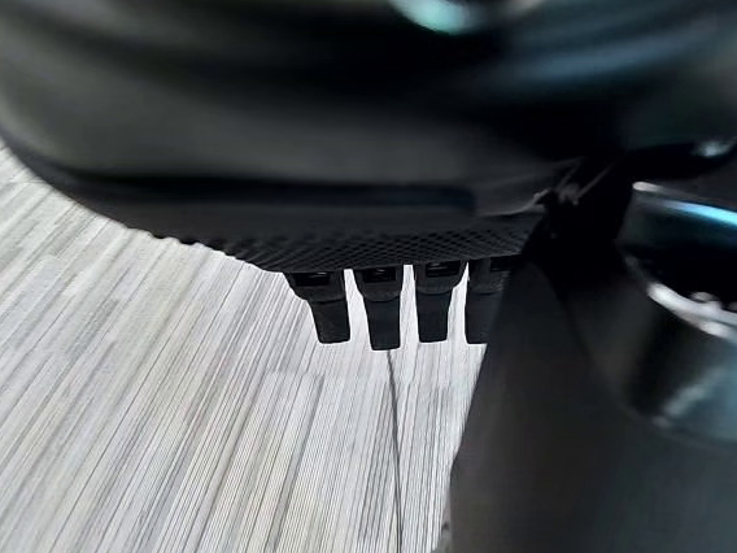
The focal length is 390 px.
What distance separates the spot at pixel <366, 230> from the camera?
about 7 cm
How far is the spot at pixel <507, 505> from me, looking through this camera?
about 7 cm
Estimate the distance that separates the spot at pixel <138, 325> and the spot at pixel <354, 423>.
about 44 cm
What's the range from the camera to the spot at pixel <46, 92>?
about 5 cm
